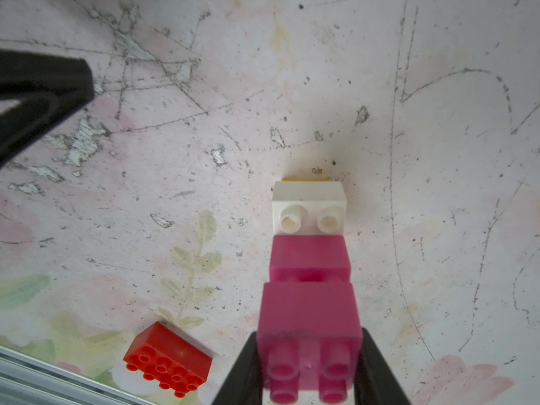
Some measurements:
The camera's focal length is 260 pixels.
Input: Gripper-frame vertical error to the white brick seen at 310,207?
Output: up 3.5 cm
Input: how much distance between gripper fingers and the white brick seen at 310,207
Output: 4.9 cm
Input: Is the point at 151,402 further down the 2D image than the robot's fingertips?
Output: yes
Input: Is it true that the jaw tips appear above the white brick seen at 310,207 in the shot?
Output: no
